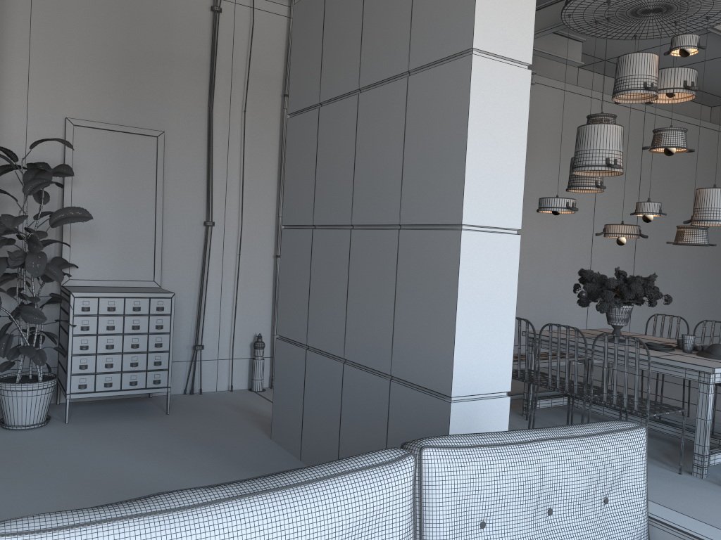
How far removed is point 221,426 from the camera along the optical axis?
4974 millimetres

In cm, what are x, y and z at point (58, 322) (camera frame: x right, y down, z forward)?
(-259, 45, 535)

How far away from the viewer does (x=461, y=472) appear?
1744 mm

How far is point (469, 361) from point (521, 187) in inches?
35.6

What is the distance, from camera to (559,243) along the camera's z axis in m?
8.55

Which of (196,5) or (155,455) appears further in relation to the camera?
(196,5)

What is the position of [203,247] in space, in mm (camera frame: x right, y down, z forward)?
(-1498, -212, 5971)

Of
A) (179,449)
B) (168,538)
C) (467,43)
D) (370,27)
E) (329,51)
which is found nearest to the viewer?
(168,538)

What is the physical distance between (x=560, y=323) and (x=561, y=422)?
10.5 ft

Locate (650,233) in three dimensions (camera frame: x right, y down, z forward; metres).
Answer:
(4.45, -0.56, 9.60)

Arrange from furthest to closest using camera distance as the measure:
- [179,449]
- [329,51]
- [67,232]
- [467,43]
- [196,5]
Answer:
[196,5], [67,232], [179,449], [329,51], [467,43]

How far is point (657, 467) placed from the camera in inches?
179

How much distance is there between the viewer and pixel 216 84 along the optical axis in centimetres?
594

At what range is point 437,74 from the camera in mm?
3115

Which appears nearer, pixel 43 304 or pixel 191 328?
pixel 43 304

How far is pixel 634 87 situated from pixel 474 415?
10.5ft

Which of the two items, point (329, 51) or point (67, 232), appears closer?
point (329, 51)

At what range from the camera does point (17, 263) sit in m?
4.38

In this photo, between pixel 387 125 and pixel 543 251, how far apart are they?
5453mm

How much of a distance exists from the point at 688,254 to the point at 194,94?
8246 millimetres

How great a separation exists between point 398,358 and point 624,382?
1960mm

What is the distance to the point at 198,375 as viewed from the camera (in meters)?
6.01

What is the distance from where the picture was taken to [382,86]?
139 inches
